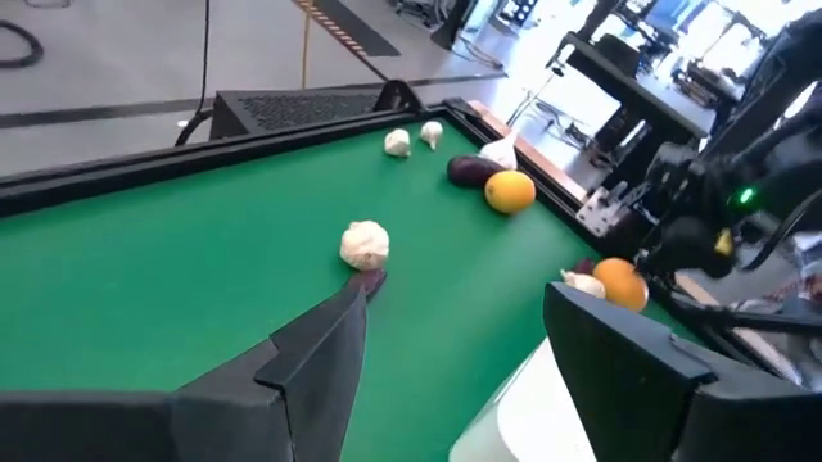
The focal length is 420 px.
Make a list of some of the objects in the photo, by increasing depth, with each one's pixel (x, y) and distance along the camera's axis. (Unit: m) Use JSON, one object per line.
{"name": "white container", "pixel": [532, 416], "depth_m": 0.272}
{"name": "white garlic bulb", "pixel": [365, 245], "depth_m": 0.375}
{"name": "white garlic bulb", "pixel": [396, 143], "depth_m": 0.551}
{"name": "orange fruit", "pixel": [506, 191], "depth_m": 0.567}
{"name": "purple eggplant", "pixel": [464, 171], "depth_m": 0.582}
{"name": "white garlic bulb", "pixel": [430, 132], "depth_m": 0.616}
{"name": "white garlic bulb", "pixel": [501, 152], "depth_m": 0.641}

